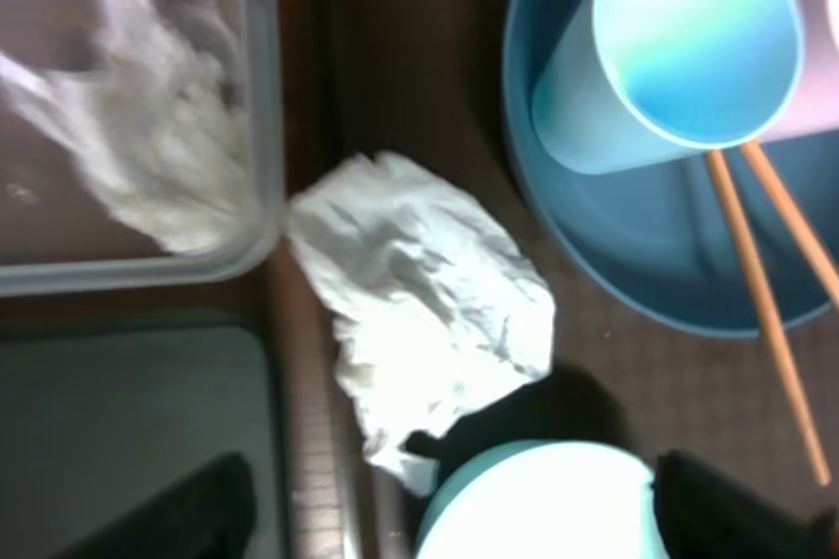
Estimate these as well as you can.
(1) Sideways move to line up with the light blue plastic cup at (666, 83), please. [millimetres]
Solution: 89 mm right.
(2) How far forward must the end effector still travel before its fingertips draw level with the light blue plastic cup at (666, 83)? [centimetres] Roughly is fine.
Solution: Around 16 cm.
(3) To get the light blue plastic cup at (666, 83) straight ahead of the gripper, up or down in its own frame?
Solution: Up.
